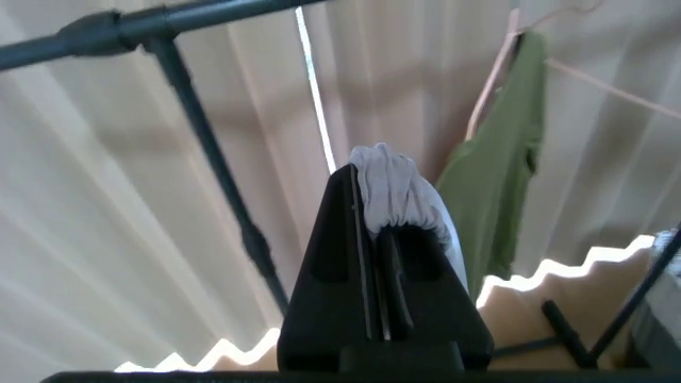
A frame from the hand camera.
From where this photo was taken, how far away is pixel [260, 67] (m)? Maybe 0.525 m.
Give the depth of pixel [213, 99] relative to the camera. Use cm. It's about 54.6 cm away.
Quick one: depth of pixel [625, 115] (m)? Its depth is about 0.714 m.
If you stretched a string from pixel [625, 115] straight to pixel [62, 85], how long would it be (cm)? About 101.9 cm.
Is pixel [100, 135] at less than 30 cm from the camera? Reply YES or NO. NO.
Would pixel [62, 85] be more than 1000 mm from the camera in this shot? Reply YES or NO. NO.
